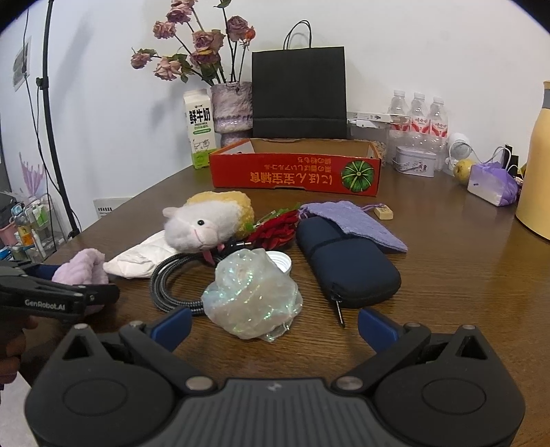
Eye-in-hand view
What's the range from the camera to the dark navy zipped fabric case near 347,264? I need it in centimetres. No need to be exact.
22 cm
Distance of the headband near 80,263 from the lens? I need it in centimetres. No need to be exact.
20 cm
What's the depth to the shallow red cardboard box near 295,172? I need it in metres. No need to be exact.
0.44 m
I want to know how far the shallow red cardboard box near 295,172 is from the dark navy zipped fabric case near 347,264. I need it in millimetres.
273 mm
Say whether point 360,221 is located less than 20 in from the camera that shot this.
yes
